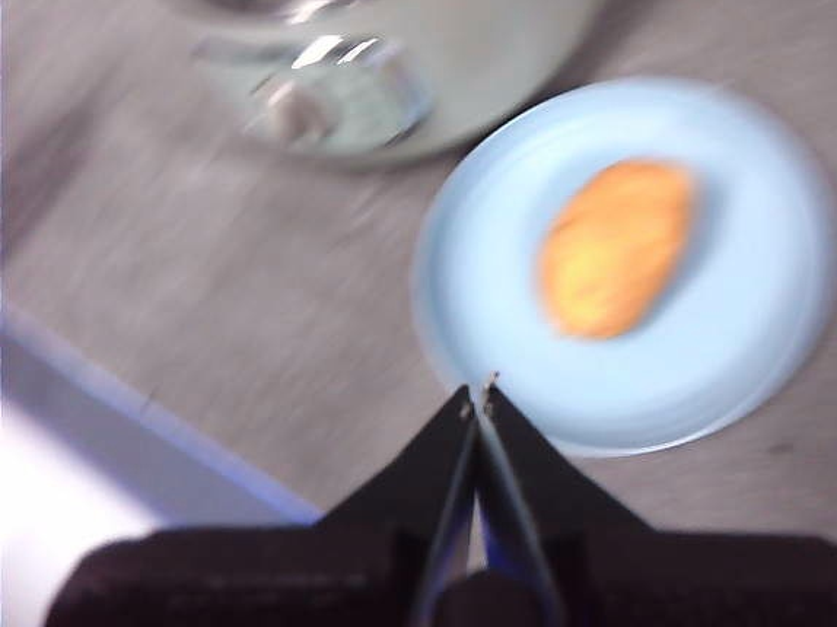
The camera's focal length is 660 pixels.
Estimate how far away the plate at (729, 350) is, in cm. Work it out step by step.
Actual size ≈ 20.2 cm
Edge pixels: (459, 165), (802, 361)
Size in pixels = √((802 − 459)² + (361 − 165)²) = 395 px
Distance = focal length × actual size ÷ size in pixels = 660 × 20.2 ÷ 395 = 33.8 cm
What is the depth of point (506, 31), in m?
0.332
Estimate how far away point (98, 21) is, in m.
0.553
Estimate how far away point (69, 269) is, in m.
0.452
